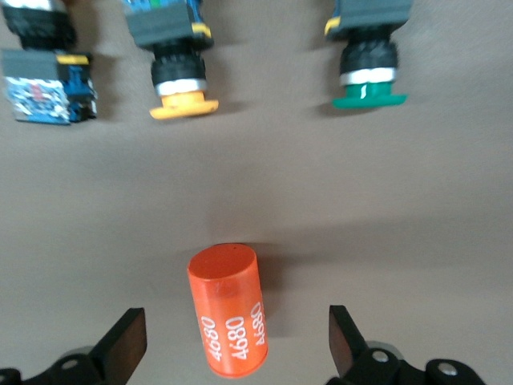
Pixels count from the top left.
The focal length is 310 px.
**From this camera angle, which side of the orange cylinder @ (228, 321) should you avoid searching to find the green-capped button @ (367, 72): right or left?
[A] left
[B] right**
[A]

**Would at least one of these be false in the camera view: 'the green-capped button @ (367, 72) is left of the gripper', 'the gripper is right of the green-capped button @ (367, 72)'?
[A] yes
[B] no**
[A]

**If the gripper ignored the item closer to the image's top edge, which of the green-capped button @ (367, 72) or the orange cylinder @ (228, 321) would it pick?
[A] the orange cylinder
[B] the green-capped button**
[A]

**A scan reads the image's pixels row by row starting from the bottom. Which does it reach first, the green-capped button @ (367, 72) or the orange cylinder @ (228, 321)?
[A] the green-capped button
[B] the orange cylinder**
[B]

